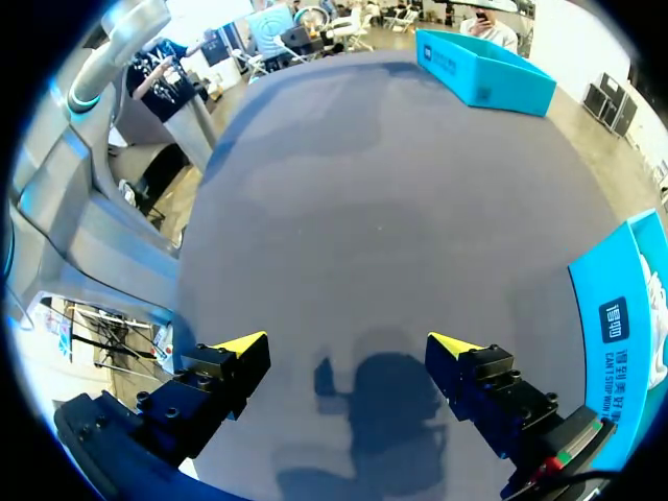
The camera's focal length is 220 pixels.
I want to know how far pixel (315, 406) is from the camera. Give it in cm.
Roughly 20.6 centimeters.
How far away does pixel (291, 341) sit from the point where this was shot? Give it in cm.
Roughly 24.0 centimeters.
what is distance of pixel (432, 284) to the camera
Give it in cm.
Roughly 24.1 centimeters.
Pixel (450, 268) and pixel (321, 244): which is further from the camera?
Pixel (321, 244).
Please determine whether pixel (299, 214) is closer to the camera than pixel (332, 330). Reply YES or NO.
NO.
